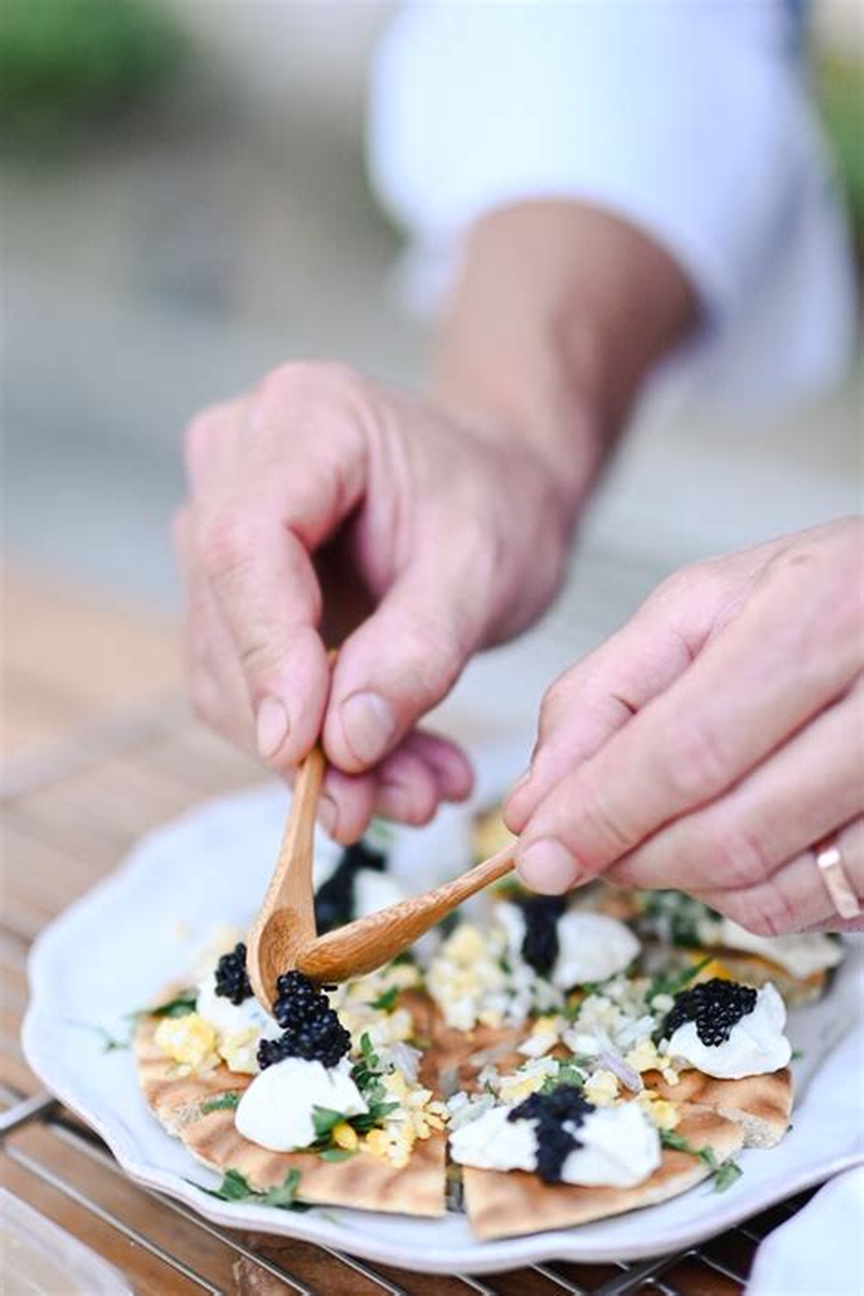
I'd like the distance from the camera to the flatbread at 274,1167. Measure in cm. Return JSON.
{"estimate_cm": 58.5}
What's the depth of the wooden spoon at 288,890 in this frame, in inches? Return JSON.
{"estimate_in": 25.4}
